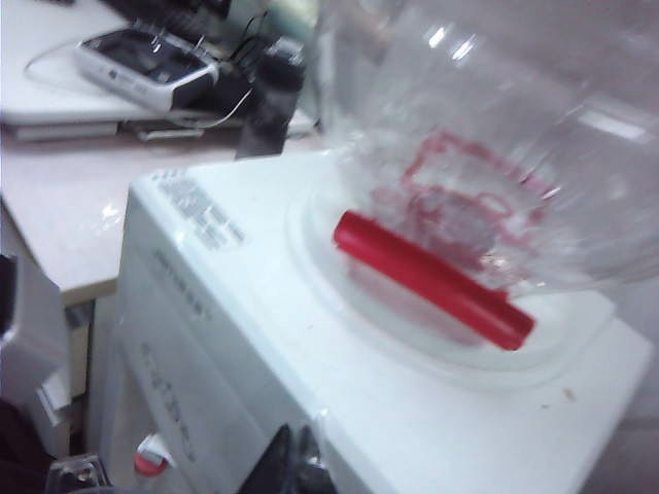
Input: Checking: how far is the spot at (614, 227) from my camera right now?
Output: Along the camera's viewing axis, the spot at (614, 227) is 19 centimeters out.
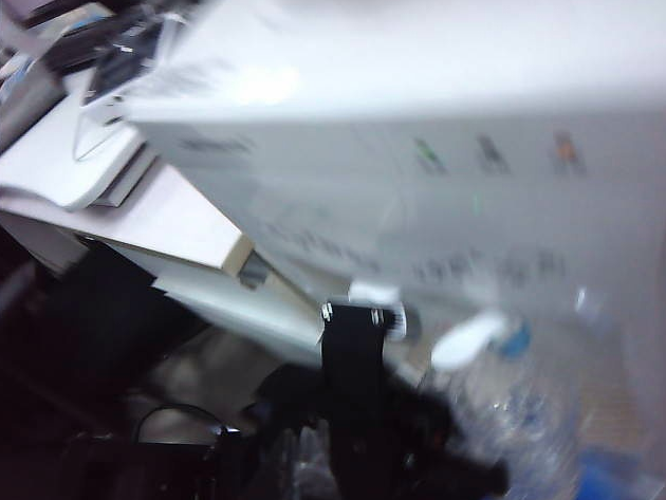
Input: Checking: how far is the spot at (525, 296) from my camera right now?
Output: Along the camera's viewing axis, the spot at (525, 296) is 24 centimeters out.
